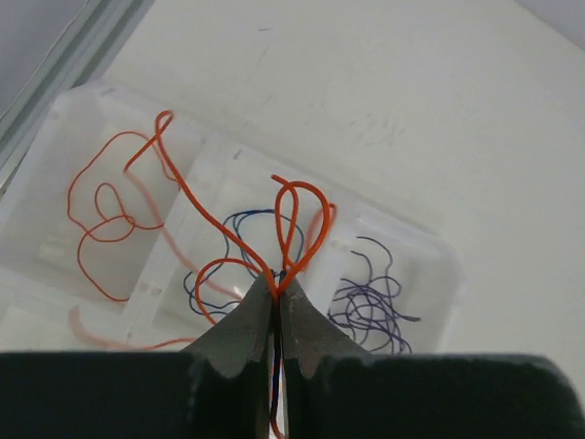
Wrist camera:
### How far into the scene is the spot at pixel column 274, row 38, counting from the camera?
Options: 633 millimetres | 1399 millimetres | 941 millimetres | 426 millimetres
426 millimetres

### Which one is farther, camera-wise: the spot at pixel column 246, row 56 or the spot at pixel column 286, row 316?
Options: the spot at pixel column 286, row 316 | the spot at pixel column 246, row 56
the spot at pixel column 246, row 56

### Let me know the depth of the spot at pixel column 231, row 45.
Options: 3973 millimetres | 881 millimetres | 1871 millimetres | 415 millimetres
415 millimetres

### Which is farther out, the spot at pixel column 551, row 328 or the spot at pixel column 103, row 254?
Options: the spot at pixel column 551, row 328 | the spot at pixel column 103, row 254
the spot at pixel column 551, row 328

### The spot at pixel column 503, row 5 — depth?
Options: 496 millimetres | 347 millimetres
496 millimetres

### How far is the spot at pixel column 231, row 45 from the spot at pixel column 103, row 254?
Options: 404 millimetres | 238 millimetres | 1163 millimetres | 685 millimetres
238 millimetres

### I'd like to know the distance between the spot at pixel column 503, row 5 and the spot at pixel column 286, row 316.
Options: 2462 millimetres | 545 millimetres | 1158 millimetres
545 millimetres

